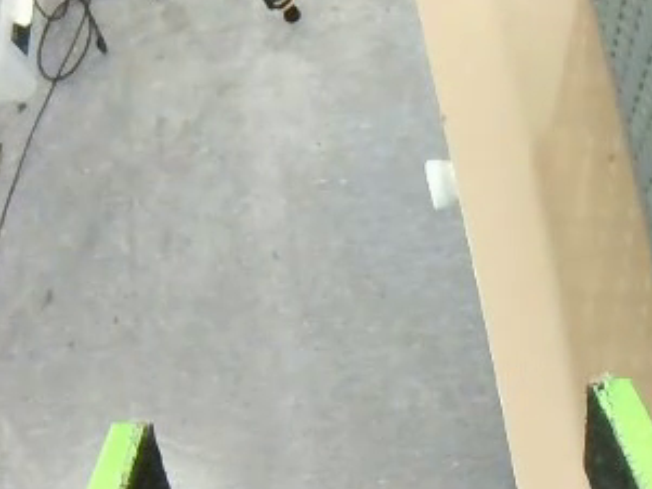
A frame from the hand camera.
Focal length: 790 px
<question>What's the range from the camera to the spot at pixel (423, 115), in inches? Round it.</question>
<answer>About 52 in.</answer>
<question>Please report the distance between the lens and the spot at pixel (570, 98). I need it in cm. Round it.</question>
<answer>About 37 cm.</answer>
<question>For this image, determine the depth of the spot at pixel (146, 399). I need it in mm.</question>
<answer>About 1309 mm.</answer>
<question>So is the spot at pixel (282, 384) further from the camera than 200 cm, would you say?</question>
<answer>Nope.</answer>
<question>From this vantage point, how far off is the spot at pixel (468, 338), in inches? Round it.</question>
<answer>About 48 in.</answer>
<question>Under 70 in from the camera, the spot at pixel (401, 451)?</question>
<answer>Yep.</answer>
